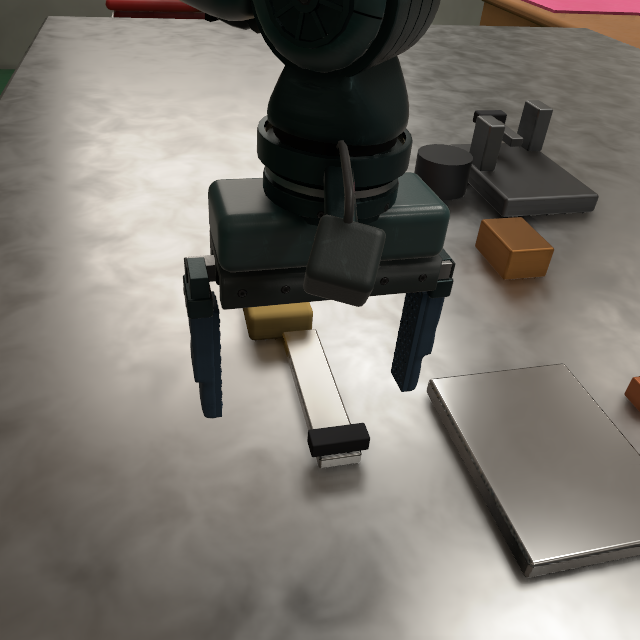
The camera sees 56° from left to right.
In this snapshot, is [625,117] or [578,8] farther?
[578,8]

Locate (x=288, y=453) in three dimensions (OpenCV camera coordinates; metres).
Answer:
(-0.022, 0.092, 0.414)

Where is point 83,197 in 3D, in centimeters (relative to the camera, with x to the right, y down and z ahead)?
(-27.6, -14.3, 69.8)

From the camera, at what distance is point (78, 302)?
21.10 inches

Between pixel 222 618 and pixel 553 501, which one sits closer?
pixel 222 618

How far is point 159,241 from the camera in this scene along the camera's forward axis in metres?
0.630

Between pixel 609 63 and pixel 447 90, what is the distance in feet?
1.784

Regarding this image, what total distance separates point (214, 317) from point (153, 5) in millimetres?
2352

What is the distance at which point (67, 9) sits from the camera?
3787 mm

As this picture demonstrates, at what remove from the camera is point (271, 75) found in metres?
1.154

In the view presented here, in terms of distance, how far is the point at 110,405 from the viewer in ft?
1.439

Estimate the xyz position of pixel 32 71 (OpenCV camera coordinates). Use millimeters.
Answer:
(-517, -447, 1076)

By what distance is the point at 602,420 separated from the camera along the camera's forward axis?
0.438 metres

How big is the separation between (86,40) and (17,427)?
1127 millimetres

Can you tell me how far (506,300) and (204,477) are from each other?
0.343 meters

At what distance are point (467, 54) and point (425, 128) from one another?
1.836 ft

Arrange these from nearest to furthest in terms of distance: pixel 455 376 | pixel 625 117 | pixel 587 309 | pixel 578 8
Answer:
pixel 455 376 < pixel 587 309 < pixel 625 117 < pixel 578 8

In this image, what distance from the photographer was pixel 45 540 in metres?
0.350

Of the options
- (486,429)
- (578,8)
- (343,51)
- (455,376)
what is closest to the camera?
(343,51)

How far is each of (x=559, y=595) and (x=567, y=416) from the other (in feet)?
0.449

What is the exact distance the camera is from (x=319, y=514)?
1.234 feet

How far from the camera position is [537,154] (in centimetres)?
83.6

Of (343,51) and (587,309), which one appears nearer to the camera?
(343,51)
